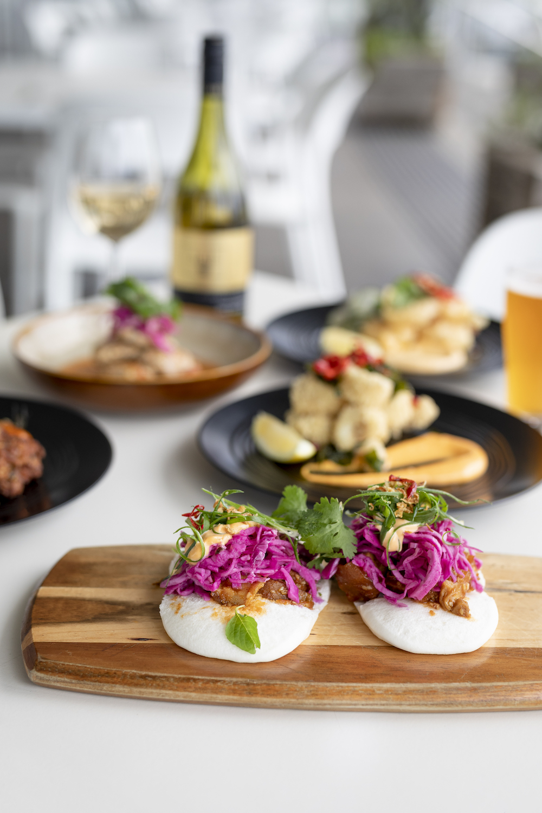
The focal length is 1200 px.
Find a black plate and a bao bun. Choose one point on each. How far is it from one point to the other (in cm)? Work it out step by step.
Black plate: at (314, 320), depth ~ 130.0 cm
Bao bun: at (214, 619), depth ~ 75.3 cm
Difference across the image ~ 24.2 cm
Depth difference = 130.0 - 75.3 = 54.7 cm
Total distance = sqrt(difference across the image**2 + depth difference**2) = sqrt(24.2**2 + 54.7**2) = 59.8 cm
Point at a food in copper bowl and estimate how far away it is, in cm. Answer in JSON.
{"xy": [137, 352], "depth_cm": 109.8}
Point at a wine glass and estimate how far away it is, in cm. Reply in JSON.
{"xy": [115, 180], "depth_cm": 117.0}
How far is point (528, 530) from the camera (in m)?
0.91
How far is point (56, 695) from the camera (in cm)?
74.7
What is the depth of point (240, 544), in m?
0.77
